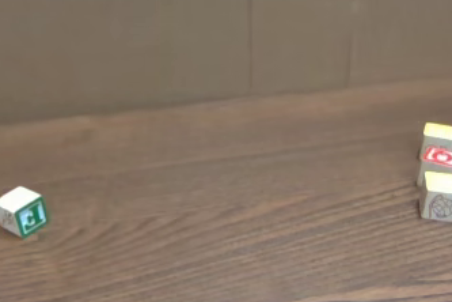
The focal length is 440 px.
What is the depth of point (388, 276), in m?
0.32
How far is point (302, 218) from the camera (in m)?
0.39
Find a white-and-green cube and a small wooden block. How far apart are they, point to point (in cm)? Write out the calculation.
White-and-green cube: at (22, 212), depth ≈ 37.0 cm
Small wooden block: at (441, 199), depth ≈ 36.4 cm
Offset in the image plane ≈ 35.1 cm
Depth offset = 37.0 - 36.4 = 0.6 cm
Straight-line distance = sqrt(offset in the image plane^2 + depth offset^2) = sqrt(35.1^2 + 0.6^2) = 35.1 cm
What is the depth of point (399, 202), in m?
0.40
